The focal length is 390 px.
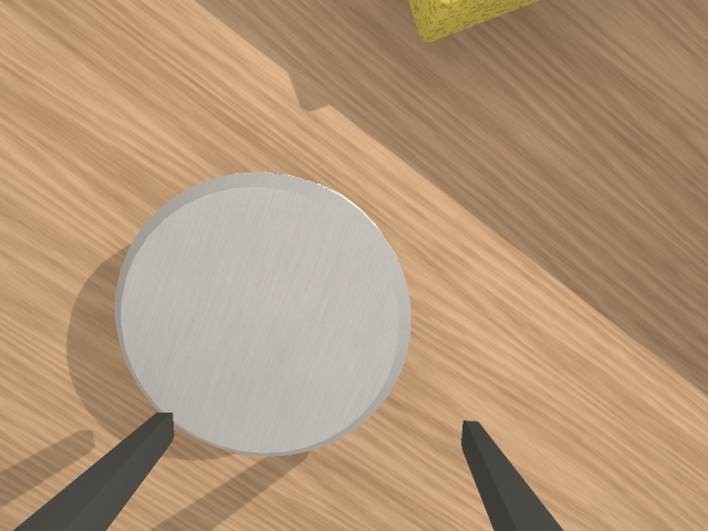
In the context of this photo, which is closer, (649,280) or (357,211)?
(357,211)

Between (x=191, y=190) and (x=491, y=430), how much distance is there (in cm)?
13.7

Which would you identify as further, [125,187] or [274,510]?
[274,510]

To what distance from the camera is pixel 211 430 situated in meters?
0.12

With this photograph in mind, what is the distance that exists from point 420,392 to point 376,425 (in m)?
0.02

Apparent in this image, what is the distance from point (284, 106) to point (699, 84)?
13.8 centimetres

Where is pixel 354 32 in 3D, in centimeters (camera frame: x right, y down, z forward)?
(0.0, -7.6, 12.8)

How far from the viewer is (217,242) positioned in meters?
0.10

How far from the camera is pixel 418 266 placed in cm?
14.2

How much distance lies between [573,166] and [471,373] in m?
0.08

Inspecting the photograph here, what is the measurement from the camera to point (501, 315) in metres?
0.14

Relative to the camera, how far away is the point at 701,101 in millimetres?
132

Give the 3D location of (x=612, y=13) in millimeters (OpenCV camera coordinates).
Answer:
(83, -81, 127)

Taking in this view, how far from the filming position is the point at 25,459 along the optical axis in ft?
0.51

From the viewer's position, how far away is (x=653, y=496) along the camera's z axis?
158mm

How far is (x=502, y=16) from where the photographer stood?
0.13 meters

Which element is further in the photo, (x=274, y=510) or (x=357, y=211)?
(x=274, y=510)
